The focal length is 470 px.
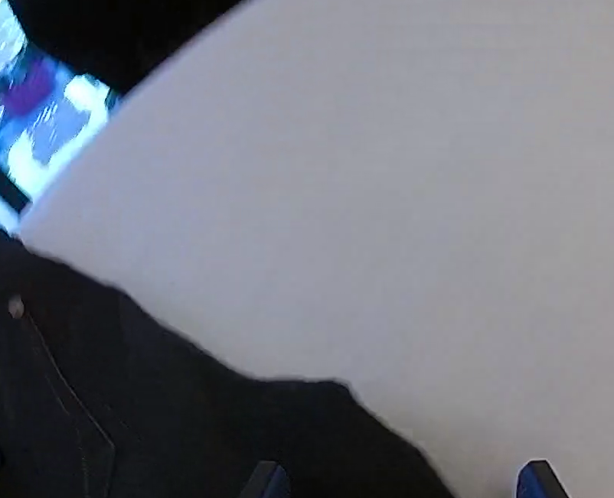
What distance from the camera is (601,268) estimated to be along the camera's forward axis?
0.547 ft

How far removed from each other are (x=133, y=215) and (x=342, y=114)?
0.448 ft

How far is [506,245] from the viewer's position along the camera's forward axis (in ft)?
0.611

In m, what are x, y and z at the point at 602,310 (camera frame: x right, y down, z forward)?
(0.114, 0.020, 0.156)

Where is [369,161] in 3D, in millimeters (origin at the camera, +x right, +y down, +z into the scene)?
(31, -45, 239)

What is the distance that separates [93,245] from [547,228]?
9.79 inches

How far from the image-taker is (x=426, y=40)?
0.307 meters

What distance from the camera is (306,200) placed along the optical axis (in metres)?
0.234

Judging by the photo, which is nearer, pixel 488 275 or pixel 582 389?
pixel 582 389

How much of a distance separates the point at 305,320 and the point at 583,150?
16.4cm

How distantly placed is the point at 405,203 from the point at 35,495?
0.210 m

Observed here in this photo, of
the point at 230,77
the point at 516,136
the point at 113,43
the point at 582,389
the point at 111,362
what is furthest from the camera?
the point at 113,43

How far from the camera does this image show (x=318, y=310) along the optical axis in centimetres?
19.3

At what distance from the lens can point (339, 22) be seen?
35.9cm

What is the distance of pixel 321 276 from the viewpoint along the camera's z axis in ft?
0.665

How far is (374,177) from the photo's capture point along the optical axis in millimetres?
231

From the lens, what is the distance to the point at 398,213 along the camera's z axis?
0.697 ft

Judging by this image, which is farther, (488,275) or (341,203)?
(341,203)

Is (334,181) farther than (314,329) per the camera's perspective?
Yes

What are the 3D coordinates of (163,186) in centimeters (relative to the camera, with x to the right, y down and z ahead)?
(-8.9, -4.1, 28.1)

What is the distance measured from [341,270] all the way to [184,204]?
0.110 meters

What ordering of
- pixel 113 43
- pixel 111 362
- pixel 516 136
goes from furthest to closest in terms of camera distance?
1. pixel 113 43
2. pixel 516 136
3. pixel 111 362

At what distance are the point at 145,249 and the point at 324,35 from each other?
21.8cm
